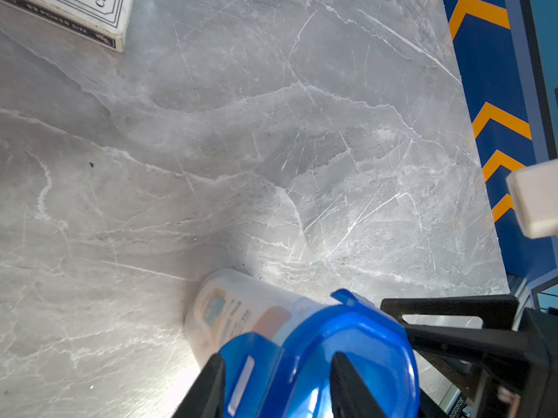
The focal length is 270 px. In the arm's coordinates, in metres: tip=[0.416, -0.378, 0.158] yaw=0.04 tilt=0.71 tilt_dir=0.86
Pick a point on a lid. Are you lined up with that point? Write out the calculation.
Lid: pixel (360, 345)
Where the gripper would land if lowered straight down: (279, 367)
Error right in the image ≈ 0.032 m
Error up in the image ≈ 0.003 m
Image right, in the arm's axes = (cos(yaw), sin(yaw)) = (cos(0.04), sin(0.04)) = (0.999, 0.040)
Image up, in the arm's axes = (-sin(yaw), cos(yaw)) = (-0.040, 0.999)
Move = error right * image right + error up * image up = 0.032 * (0.999, 0.040) + 0.003 * (-0.040, 0.999) = (0.032, 0.004) m
Target = tip + move = (0.416, -0.378) + (0.032, 0.004) = (0.448, -0.374) m
Length of the move = sqrt(0.032^2 + 0.004^2) = 0.032 m
Lined up (within 0.02 m)? 0.032 >= 0.02, so no
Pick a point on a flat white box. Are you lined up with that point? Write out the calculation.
Flat white box: pixel (71, 7)
Where the gripper would land if lowered straight down: (279, 367)
Error right in the image ≈ -0.077 m
Error up in the image ≈ 0.172 m
Image right, in the arm's axes = (cos(yaw), sin(yaw)) = (cos(0.04), sin(0.04)) = (0.999, 0.040)
Image up, in the arm's axes = (-sin(yaw), cos(yaw)) = (-0.040, 0.999)
Move = error right * image right + error up * image up = -0.077 * (0.999, 0.040) + 0.172 * (-0.040, 0.999) = (-0.084, 0.169) m
Target = tip + move = (0.416, -0.378) + (-0.084, 0.169) = (0.332, -0.209) m
Length of the move = sqrt((-0.084)^2 + 0.169^2) = 0.189 m
Lined up (within 0.02 m)? 0.189 >= 0.02, so no
